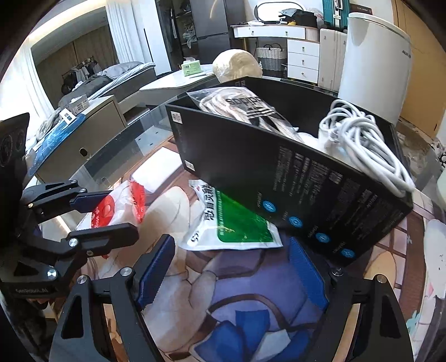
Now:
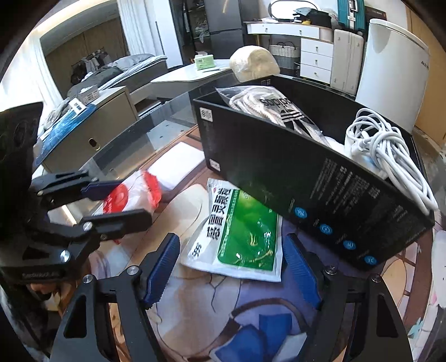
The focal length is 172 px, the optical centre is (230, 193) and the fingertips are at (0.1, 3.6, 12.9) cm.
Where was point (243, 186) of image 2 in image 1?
[215, 184]
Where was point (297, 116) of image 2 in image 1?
[266, 112]
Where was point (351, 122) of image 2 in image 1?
[325, 115]
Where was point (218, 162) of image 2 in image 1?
[191, 162]
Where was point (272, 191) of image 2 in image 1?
[242, 187]
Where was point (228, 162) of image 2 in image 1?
[201, 162]
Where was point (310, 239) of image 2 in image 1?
[283, 234]
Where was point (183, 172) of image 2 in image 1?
[164, 176]
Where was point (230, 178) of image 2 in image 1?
[204, 178]
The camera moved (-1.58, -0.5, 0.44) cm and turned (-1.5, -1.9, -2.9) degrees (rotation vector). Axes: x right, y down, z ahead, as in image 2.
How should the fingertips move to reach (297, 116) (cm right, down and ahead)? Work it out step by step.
Same point in image 1: (266, 112)
Lens distortion: too large to triangulate
Depth ≈ 11.3 cm
Right of the camera ≈ 5.0 cm
Down from the camera ≈ -5.8 cm
From the fingertips = (right, down, depth) − fingertips = (5.0, -5.8, 11.3) − (0.1, 3.6, 12.9) = (4.9, -9.4, -1.6) cm
Between the fingers? no
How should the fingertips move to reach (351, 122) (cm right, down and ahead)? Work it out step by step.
Same point in image 1: (325, 115)
Lens distortion: too large to triangulate
Depth ≈ 12.6 cm
Right of the camera ≈ 11.7 cm
Down from the camera ≈ -6.9 cm
From the fingertips = (right, down, depth) − fingertips = (11.7, -6.9, 12.6) − (0.1, 3.6, 12.9) = (11.6, -10.5, -0.3) cm
Between the fingers? no
